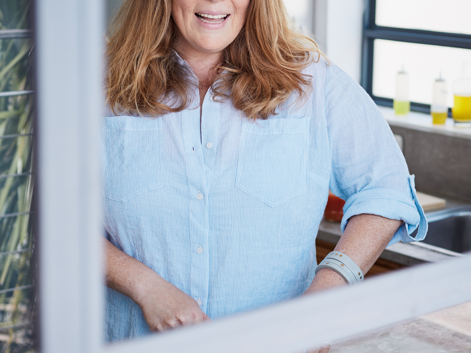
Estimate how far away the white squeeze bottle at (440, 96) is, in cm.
293.6
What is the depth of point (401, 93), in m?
3.066
